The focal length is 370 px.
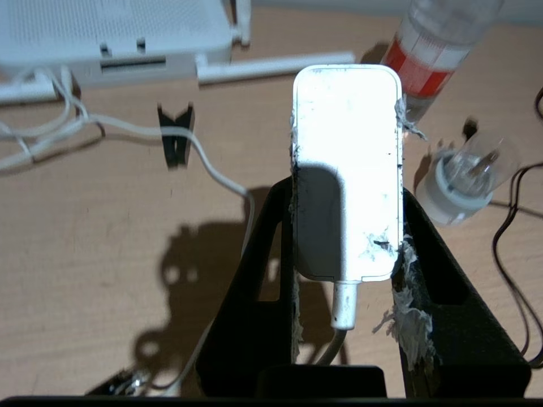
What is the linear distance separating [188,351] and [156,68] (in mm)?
294

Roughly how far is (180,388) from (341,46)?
16.75 inches

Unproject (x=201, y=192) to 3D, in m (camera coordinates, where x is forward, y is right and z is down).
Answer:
(0.366, -0.068, -0.011)

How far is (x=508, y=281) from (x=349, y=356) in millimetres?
172

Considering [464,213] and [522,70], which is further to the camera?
[522,70]

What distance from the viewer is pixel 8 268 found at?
1.069 ft

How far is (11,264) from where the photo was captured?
328 millimetres

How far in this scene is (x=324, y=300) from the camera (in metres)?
0.315

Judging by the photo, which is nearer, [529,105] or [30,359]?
[30,359]

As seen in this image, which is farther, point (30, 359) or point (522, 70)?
point (522, 70)

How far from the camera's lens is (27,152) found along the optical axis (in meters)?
0.375

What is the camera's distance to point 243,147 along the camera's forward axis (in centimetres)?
39.2

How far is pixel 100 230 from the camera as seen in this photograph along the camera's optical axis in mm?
344

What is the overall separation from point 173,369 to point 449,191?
0.284m

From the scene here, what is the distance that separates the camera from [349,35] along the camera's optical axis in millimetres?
483

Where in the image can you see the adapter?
[347,170]

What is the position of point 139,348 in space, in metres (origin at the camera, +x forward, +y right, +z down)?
(0.300, -0.104, 0.115)

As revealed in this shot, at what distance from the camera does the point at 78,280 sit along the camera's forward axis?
32.4 centimetres
